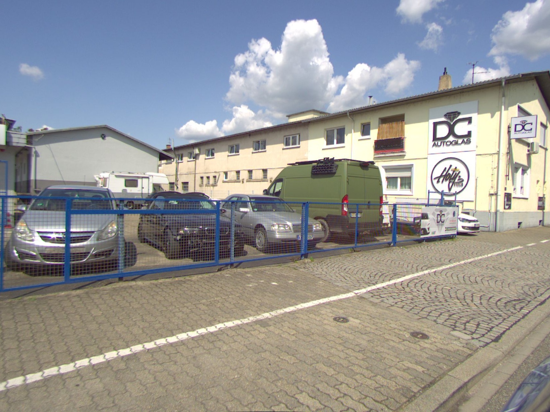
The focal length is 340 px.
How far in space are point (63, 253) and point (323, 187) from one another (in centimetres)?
749

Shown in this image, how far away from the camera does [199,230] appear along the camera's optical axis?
278 inches

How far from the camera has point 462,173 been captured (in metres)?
18.3

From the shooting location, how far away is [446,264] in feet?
25.4

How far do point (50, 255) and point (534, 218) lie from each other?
24.0m

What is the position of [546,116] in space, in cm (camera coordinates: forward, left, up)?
(2146, -1684, 535)

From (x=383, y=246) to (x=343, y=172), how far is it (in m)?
2.40

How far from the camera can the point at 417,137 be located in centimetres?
2018

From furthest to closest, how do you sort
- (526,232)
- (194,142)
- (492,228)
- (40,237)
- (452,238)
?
(194,142), (492,228), (526,232), (452,238), (40,237)

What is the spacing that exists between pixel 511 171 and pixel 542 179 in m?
6.84

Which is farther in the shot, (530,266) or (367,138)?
(367,138)

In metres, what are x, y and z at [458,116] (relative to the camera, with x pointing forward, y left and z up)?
(18.41, -9.82, 4.61)

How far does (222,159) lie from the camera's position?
35.8m

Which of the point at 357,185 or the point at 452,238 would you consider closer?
the point at 357,185

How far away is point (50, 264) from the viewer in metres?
5.22

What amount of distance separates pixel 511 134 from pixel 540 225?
771cm

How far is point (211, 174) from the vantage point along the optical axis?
3748 centimetres

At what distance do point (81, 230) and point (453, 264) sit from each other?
24.2 feet

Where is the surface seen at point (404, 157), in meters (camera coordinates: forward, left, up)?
(20.75, -7.83, 2.85)

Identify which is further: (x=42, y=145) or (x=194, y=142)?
(x=194, y=142)

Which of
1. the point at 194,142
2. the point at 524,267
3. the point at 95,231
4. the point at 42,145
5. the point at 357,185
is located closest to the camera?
the point at 95,231

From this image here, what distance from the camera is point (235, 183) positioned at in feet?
112

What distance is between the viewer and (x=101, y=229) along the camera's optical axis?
4.86 metres
